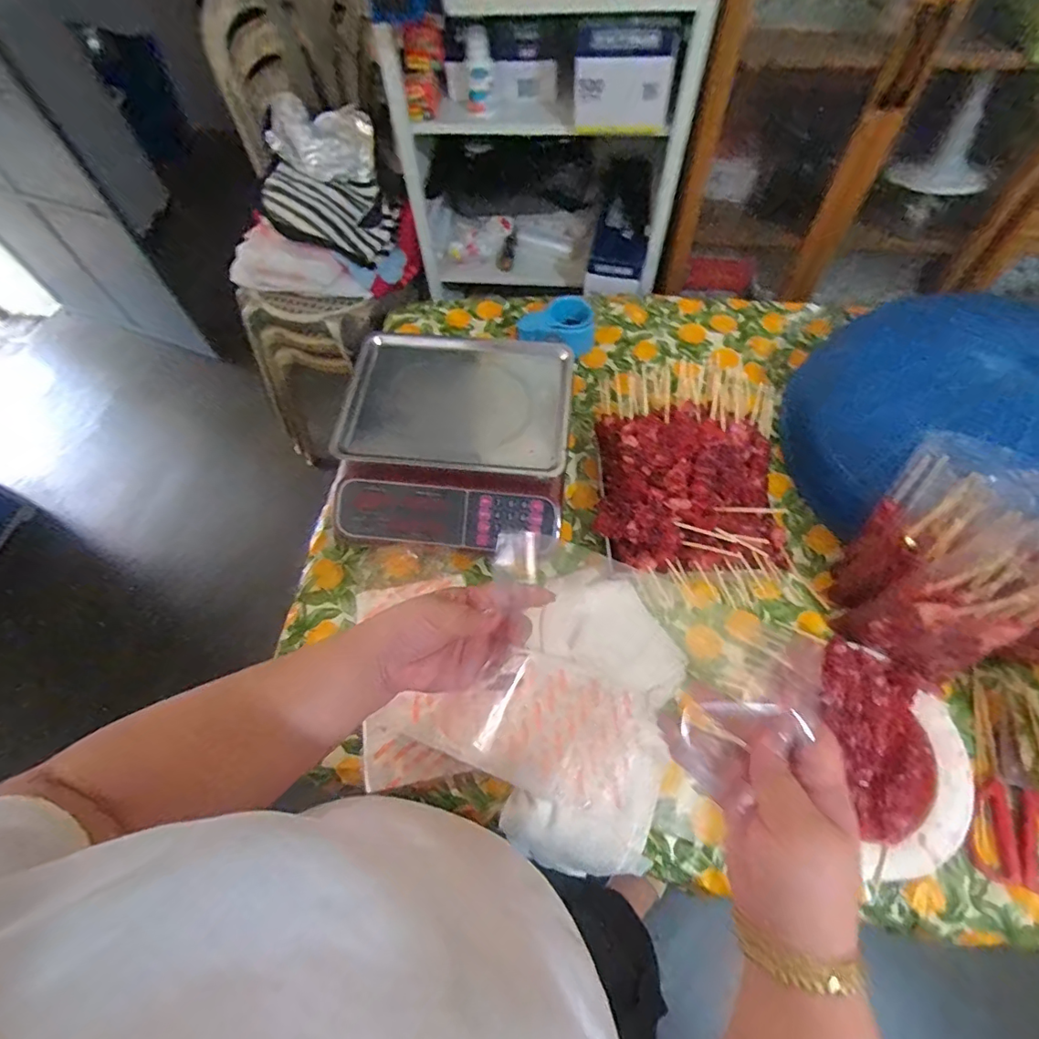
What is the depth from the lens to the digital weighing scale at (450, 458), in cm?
77.3
